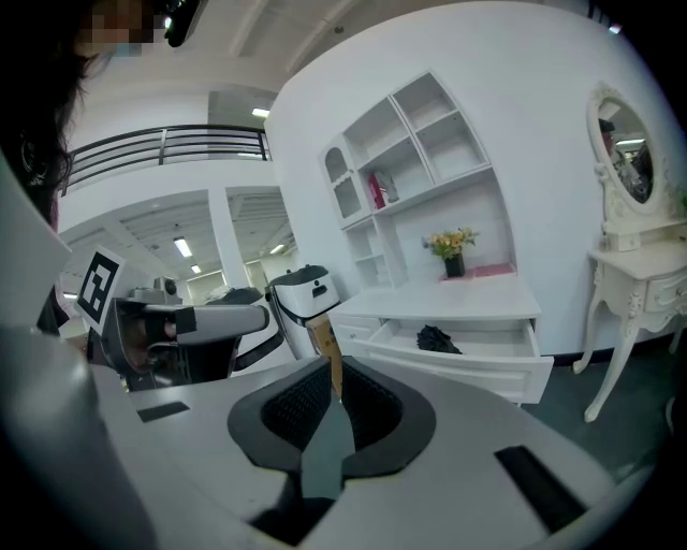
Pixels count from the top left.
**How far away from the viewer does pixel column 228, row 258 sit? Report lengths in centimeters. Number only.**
156.6

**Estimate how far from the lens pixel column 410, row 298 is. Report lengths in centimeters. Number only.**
80.4

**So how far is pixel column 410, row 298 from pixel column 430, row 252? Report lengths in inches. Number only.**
16.9

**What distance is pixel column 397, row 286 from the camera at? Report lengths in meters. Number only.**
1.062

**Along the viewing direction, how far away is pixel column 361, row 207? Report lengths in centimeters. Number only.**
101.3

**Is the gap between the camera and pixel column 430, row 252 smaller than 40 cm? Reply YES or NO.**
NO

